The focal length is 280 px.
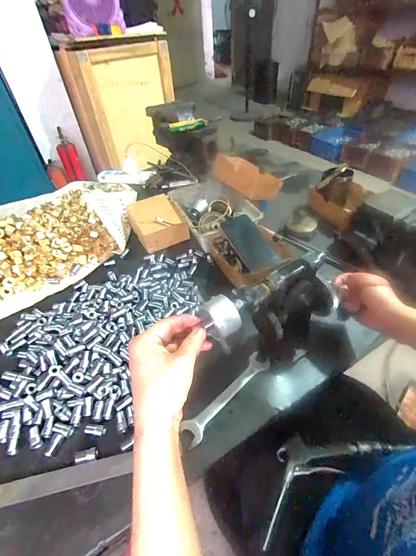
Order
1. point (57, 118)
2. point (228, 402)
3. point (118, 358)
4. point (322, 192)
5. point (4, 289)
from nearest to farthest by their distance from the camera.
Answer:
point (228, 402)
point (118, 358)
point (4, 289)
point (322, 192)
point (57, 118)

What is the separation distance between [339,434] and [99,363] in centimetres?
43.0

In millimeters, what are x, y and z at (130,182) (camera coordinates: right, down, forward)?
(-280, -341, 988)

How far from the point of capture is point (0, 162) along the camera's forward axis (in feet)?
5.866

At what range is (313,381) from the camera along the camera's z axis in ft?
1.404

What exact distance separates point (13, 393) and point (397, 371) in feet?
3.783

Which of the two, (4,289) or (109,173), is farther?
(109,173)

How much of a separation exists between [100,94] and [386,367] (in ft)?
6.996

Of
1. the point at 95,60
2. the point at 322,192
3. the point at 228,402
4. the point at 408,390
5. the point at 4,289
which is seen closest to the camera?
the point at 228,402

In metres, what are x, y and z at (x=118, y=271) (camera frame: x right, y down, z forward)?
(-0.216, -0.016, 0.667)

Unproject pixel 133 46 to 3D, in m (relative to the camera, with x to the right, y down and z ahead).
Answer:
(-0.459, -1.426, 1.702)

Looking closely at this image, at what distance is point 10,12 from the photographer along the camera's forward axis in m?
1.642

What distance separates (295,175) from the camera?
3.209ft

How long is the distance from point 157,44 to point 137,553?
2.362m

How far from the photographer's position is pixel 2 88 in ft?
5.449

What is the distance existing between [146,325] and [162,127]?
86.7cm

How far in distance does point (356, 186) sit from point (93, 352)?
729 mm

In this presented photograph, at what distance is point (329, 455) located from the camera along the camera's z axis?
46.2 cm

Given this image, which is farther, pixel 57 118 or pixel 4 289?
pixel 57 118

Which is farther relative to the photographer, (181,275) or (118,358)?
(181,275)

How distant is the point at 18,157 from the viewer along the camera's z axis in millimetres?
1848

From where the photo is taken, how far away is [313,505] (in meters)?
0.415

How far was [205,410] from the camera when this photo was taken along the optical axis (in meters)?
0.408
